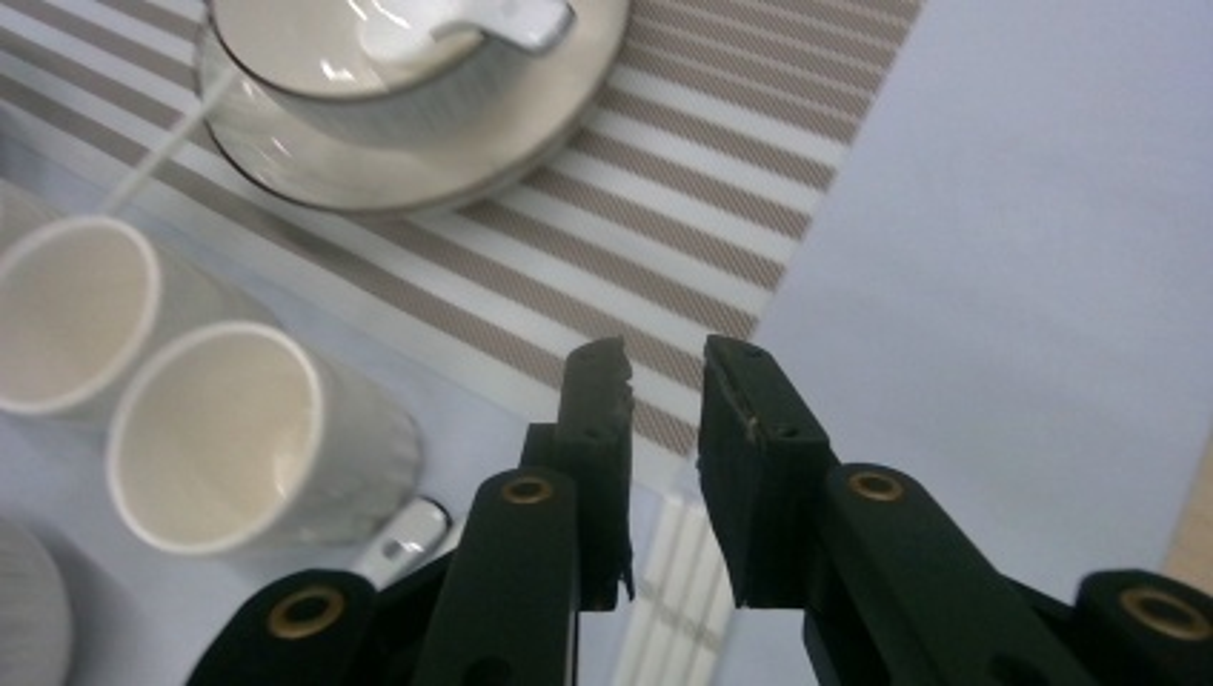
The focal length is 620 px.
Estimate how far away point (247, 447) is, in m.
0.203
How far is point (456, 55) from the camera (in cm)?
18.6
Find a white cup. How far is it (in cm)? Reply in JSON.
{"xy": [264, 453], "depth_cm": 21.0}
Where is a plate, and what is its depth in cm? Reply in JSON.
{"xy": [336, 175], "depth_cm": 25.4}
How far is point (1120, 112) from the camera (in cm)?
22.9
